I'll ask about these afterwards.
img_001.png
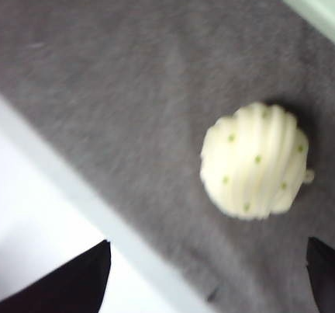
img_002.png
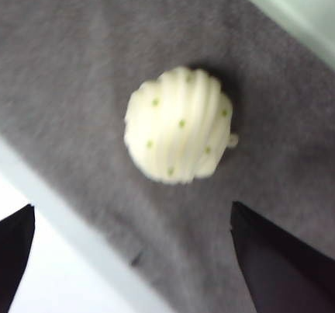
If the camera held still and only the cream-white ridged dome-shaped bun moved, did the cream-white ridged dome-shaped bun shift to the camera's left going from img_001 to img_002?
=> yes
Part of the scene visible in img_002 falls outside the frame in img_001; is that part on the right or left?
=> right
